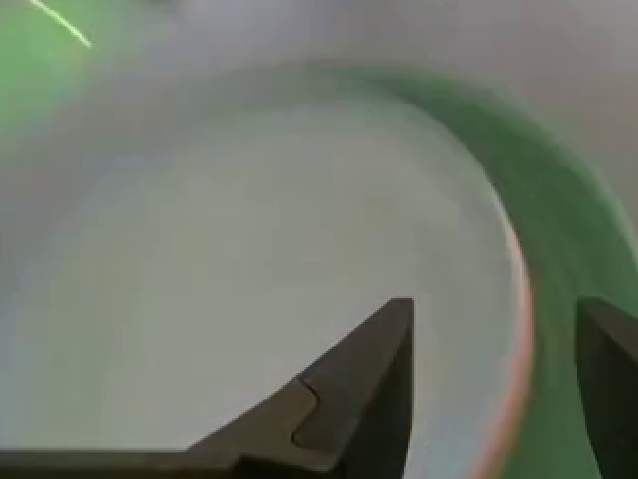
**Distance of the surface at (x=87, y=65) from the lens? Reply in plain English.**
From the lens, the surface at (x=87, y=65) is about 41.0 centimetres away.

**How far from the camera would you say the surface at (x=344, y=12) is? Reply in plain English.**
The z-distance from the camera to the surface at (x=344, y=12) is 38.3 centimetres.

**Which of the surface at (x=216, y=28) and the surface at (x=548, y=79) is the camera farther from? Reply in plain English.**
Seen from the camera, of the surface at (x=216, y=28) and the surface at (x=548, y=79) the further one is the surface at (x=216, y=28).

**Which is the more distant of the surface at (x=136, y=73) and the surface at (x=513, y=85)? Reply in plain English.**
Comparing the surface at (x=136, y=73) with the surface at (x=513, y=85), the object at greater depth is the surface at (x=136, y=73).

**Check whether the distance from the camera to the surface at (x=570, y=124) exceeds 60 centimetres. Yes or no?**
No.

